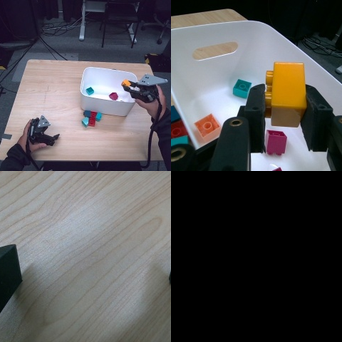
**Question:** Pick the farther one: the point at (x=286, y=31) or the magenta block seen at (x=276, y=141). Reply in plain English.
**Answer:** Probably the point at (x=286, y=31).

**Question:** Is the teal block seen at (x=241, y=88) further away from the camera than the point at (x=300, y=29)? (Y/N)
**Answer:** N

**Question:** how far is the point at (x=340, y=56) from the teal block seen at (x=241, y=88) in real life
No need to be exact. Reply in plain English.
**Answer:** That's roughly 200 centimeters.

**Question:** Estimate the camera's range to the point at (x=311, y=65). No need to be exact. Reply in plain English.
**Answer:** Looks like 23 centimeters.

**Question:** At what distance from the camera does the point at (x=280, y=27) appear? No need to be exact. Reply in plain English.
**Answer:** The depth is 163 centimeters.

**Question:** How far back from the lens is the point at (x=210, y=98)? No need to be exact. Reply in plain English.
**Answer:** I'd estimate 32 centimeters.

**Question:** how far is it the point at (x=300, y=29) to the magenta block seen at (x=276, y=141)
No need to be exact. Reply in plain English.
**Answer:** About 166 centimeters, straight-line.

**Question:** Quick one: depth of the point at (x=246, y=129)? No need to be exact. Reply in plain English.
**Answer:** I'd estimate 6 centimeters.

